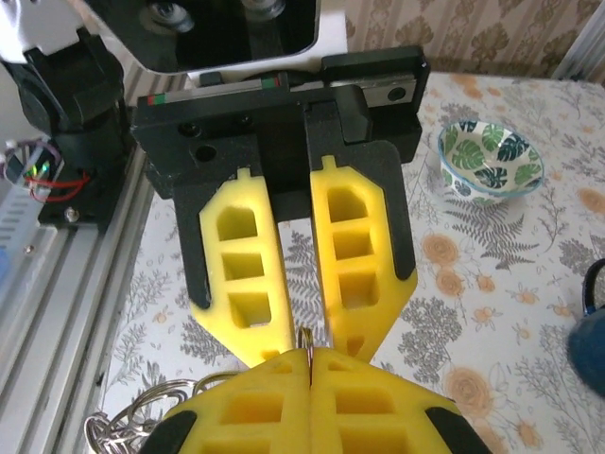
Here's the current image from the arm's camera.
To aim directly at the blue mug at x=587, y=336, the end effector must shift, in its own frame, down.
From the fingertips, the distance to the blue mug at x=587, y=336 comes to 343 mm.
